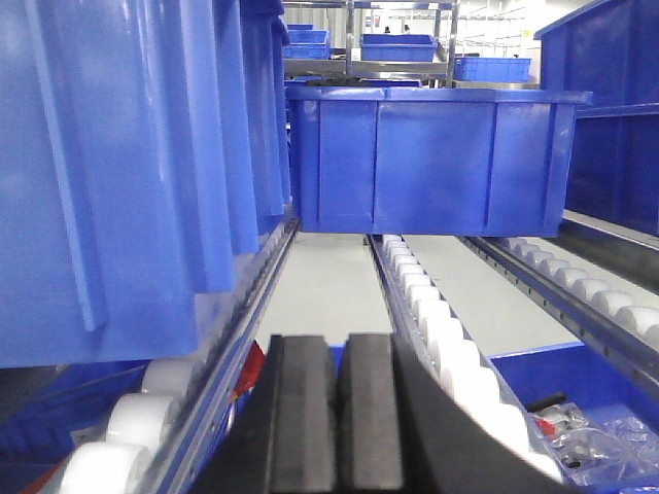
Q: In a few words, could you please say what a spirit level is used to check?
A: Whether a surface is level or plumb
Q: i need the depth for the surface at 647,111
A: 24.2 inches
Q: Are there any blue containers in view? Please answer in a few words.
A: Yes, there are several.
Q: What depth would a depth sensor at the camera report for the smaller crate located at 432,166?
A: 23.5 inches
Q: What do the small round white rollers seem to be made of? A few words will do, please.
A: Most likely plastic
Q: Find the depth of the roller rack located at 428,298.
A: 16.5 inches
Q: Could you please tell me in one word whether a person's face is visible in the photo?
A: No
